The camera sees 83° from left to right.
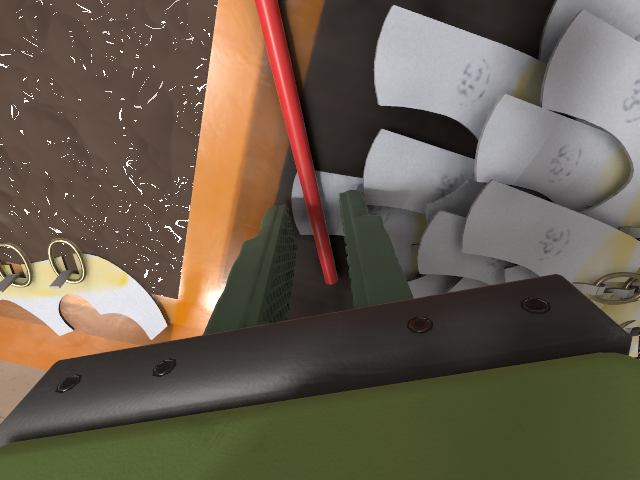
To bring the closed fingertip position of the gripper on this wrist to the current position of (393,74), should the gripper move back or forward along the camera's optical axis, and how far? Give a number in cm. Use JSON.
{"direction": "back", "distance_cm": 3.0}

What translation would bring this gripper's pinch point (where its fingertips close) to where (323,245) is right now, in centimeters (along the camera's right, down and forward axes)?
(0.3, 1.3, 1.2)

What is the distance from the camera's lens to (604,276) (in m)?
0.186

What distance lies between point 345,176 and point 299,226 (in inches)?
1.48

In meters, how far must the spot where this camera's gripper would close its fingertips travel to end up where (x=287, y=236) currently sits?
0.024

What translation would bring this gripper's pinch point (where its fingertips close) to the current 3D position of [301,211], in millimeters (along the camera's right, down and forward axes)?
(-9, -5, 12)

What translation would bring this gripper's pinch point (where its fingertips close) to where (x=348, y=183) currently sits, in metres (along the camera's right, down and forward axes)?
(0.016, -0.019, 0.006)

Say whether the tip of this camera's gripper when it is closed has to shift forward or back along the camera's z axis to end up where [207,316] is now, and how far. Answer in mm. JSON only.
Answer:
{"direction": "forward", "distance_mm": 45}

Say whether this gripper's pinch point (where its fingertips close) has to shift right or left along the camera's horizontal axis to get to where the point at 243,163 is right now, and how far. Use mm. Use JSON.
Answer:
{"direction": "left", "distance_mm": 38}

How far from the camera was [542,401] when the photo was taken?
0.048 metres

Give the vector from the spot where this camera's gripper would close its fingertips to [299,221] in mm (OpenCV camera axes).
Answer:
(-10, 0, 15)

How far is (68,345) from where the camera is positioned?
241 mm

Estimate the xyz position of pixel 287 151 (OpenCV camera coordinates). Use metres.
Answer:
(-0.017, -0.045, 0.186)

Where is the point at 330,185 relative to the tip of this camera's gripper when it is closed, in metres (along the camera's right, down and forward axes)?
(0.007, -0.018, 0.006)

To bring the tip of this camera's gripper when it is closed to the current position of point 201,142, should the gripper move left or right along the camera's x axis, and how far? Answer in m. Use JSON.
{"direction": "left", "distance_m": 0.058}

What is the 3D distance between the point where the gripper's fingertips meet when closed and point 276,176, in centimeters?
3.2

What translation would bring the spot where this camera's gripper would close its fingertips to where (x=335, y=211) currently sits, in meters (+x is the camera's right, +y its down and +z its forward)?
(0.010, -0.005, 0.012)

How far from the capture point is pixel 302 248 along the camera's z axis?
0.210 metres

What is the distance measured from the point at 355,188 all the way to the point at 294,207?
34 millimetres

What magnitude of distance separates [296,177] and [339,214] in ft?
0.101
